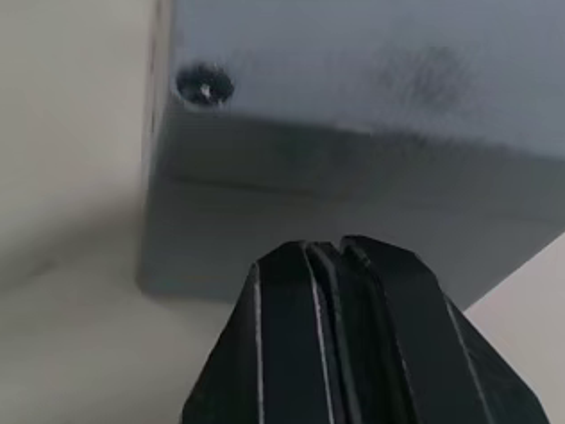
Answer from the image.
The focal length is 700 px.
In this picture, how far from the camera is the spot at (x=115, y=306) (mm)? Just the number.

127

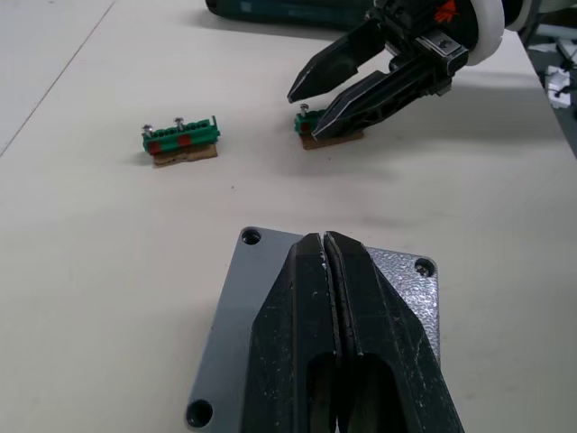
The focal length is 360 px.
In this picture, how far from the camera is the spot at (x=449, y=205) (mm)? Just the number.

217

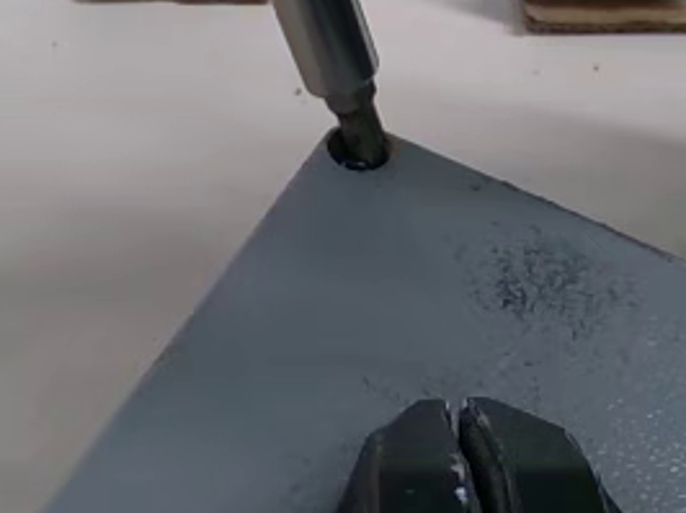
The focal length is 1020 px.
In this picture, how far from the camera is the grey lid located at (x=566, y=318) (mm)? Just the number.

116

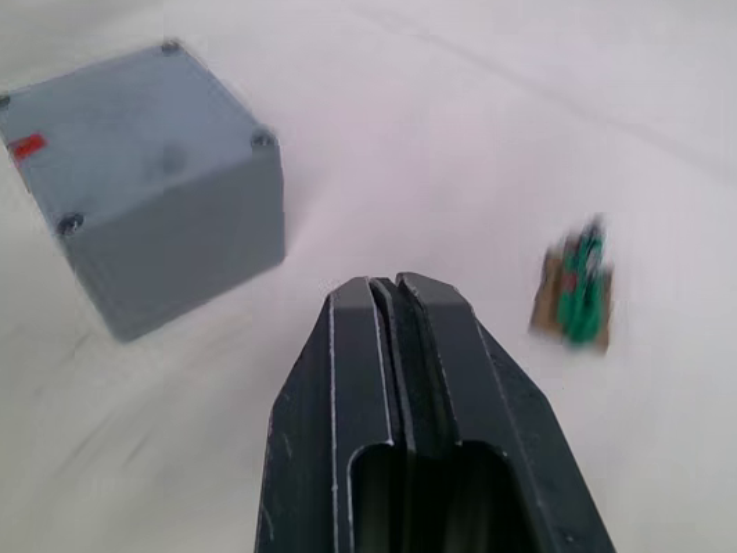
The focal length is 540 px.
In this picture, how far from the camera is the lid located at (x=126, y=119) (mm)? Just the number.

168

